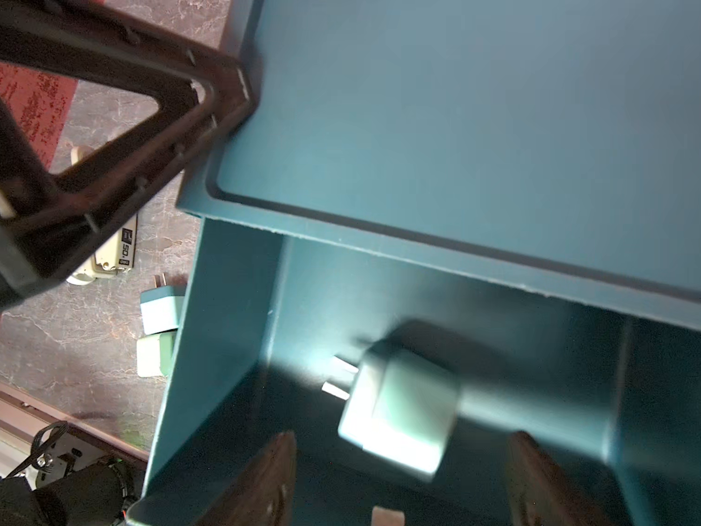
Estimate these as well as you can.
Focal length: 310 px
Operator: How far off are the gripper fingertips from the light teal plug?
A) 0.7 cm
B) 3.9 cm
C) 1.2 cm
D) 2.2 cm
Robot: B)
